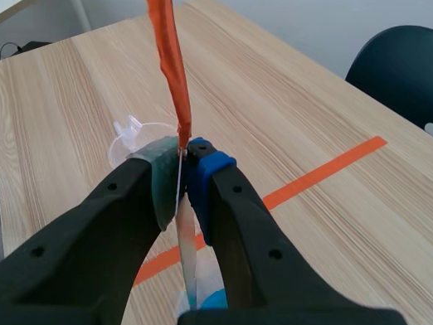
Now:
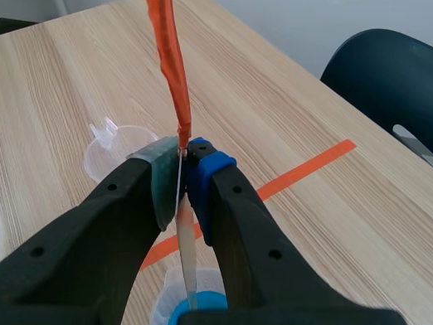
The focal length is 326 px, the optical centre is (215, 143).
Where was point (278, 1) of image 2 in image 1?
[297, 10]
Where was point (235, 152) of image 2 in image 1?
[258, 150]
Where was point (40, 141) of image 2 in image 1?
[66, 145]
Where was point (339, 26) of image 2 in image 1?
[361, 33]
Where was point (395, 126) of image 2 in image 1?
[427, 124]
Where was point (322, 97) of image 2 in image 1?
[347, 95]
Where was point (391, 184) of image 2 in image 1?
[428, 179]
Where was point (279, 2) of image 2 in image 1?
[299, 12]
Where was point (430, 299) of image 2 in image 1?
out of view
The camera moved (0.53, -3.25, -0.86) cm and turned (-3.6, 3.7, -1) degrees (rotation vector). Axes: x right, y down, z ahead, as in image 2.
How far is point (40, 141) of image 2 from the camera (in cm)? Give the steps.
Same point in image 1: (66, 145)
Lens distortion: small
Corrected for the turn = (66, 145) rotated by (3.6, -3.7, 1) degrees = (40, 121)
Parallax in y = 121 - 141 = -20 px
Pixels from centre = 121 - 143 = -22 px
Depth = (focal length * move down - pixels from centre * move ahead) / parallax = (326 * (-3.25) - (-22) * (-0.86)) / (-20) = (-1059.5 - 18.92) / (-20) = -1078.42 / (-20) = 53.9 cm
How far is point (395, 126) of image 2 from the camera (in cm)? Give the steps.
Same point in image 1: (427, 124)
Lens distortion: small
Corrected for the turn = (427, 124) rotated by (3.6, -3.7, 1) degrees = (400, 108)
Parallax in y = 108 - 126 = -18 px
Pixels from centre = 108 - 143 = -35 px
Depth = (focal length * move down - pixels from centre * move ahead) / parallax = (326 * (-3.25) - (-35) * (-0.86)) / (-18) = (-1059.5 - 30.1) / (-18) = -1089.6 / (-18) = 60.5 cm
